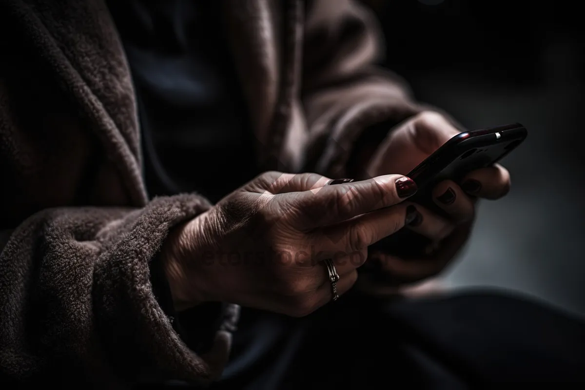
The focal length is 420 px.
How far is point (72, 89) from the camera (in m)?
0.241
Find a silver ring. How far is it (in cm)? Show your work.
Location: (333, 278)
Edge pixels: (329, 258), (336, 300)
Span in pixels = √((336 − 329)² + (300 − 258)²) = 43 px
Physical span ≈ 2.2 cm
Depth = focal length × physical span / span in pixels = 420 × 2.2 / 43 = 21.5 cm
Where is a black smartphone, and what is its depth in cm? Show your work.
Location: (453, 170)
Edge pixels: (371, 248), (518, 123)
Span in pixels = √((518 − 371)² + (248 − 123)²) = 193 px
Physical span ≈ 10.3 cm
Depth = focal length × physical span / span in pixels = 420 × 10.3 / 193 = 22.4 cm
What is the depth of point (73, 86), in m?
0.241
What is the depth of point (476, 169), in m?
0.248
